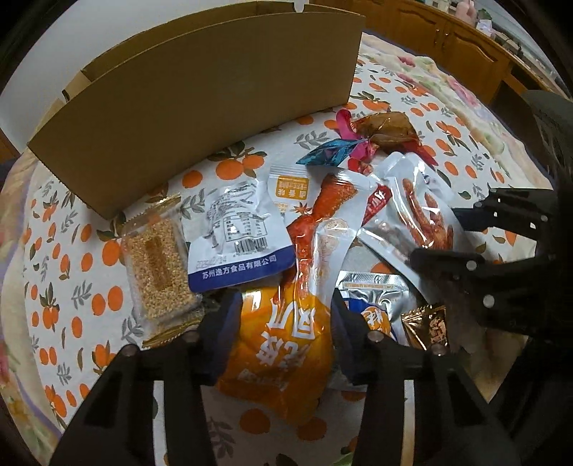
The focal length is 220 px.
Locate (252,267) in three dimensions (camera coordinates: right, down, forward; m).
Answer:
(-0.018, 0.016, 0.121)

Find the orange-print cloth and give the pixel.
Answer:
[71,286]

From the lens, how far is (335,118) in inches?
8.67

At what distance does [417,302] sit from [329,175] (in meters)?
0.113

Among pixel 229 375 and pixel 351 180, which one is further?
pixel 351 180

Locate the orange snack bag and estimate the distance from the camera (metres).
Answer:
[283, 358], 0.107 metres

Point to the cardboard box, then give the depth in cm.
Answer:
(200, 97), 13.2 cm

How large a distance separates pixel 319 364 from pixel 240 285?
6.4 cm

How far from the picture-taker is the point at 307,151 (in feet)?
0.646

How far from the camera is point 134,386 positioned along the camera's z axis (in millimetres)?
47

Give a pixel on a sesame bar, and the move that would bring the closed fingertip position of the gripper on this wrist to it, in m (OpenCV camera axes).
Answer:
(157, 265), offset (-0.086, -0.016, 0.000)

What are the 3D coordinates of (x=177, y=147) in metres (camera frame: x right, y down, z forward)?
(-0.091, -0.077, 0.158)

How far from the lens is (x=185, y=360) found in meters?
0.061

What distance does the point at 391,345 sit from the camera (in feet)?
0.227

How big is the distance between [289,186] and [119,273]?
16.0cm

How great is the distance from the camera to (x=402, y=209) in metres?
0.146

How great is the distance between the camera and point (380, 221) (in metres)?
0.151

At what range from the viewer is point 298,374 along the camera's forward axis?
0.345 ft

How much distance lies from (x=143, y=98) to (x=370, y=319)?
207 mm

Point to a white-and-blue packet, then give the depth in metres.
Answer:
[236, 236], 0.132 metres

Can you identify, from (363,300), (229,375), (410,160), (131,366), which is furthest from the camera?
(410,160)

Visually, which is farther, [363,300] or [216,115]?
[216,115]
